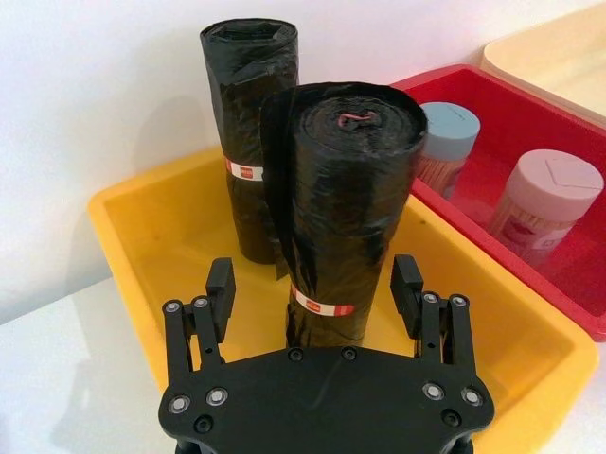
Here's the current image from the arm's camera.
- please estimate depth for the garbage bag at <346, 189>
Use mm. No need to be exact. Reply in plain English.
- It's 119 mm away.
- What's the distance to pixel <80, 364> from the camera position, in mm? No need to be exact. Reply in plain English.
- That's 217 mm.
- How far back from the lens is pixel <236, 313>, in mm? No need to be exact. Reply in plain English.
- Maybe 248 mm.
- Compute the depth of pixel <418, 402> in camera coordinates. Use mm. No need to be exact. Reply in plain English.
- It's about 104 mm away.
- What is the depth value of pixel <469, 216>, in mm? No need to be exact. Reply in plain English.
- Approximately 323 mm.
